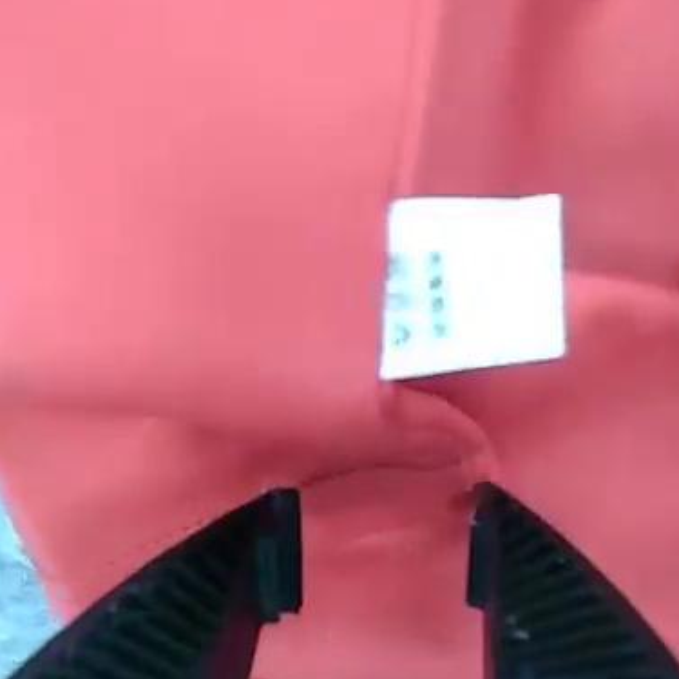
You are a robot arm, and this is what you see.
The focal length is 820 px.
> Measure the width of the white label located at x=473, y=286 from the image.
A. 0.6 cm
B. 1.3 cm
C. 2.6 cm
C
